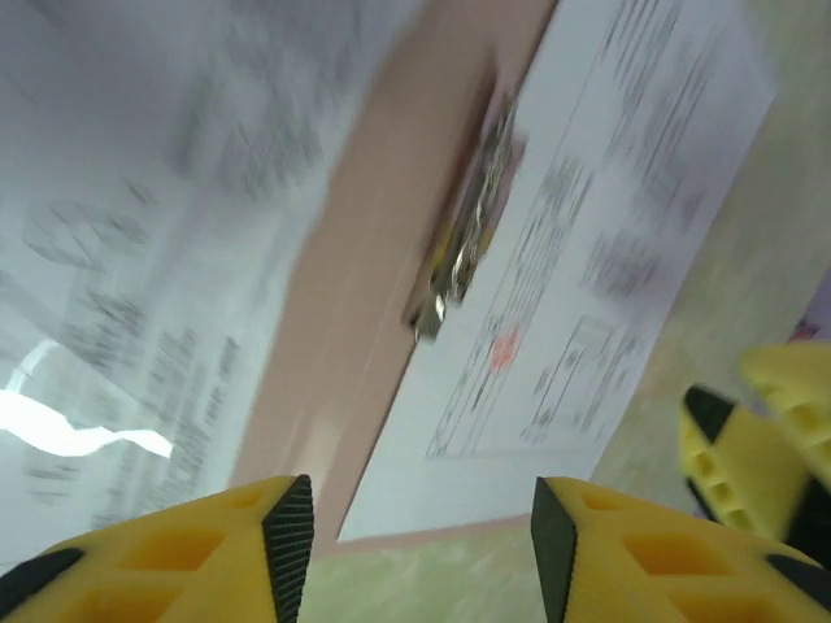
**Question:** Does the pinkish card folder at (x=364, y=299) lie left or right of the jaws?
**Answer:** Looks like left.

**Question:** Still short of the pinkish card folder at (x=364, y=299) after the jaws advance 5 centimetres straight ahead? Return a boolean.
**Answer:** true

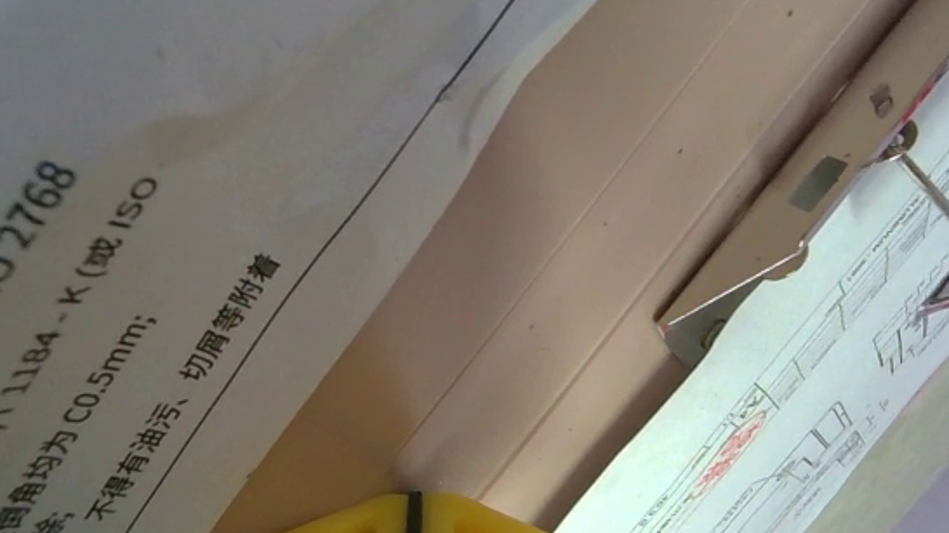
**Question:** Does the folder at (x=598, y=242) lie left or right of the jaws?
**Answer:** Looks like right.

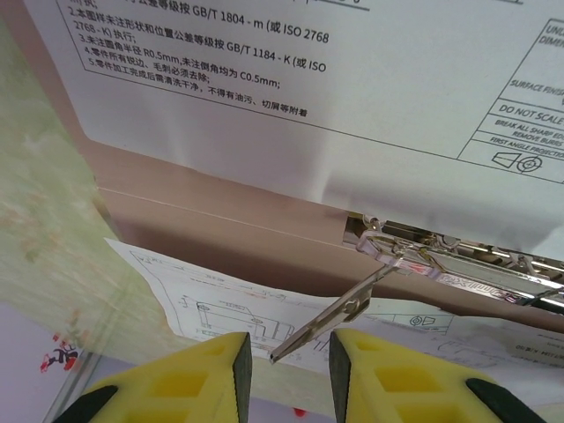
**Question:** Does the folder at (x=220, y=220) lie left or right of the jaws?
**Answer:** Looks like left.

